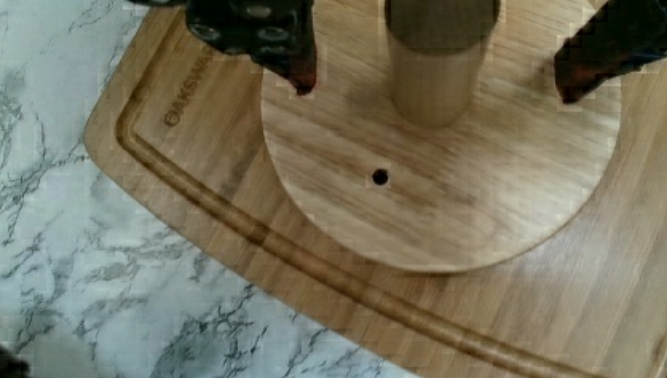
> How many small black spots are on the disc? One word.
One
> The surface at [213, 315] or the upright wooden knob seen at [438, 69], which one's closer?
The upright wooden knob seen at [438, 69].
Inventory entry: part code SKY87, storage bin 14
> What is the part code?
SKY87
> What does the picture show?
A robot gripper is above a round wooden piece with a central post, which sits on a grooved wooden board on a marble-patterned surface.
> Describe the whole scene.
A round wooden disc with an upright wooden post sits on a wooden board with a groove near its edge. The board rests on a white and grey marble-patterned surface. Dark gripper fingers with reddish tips reach in from the top.
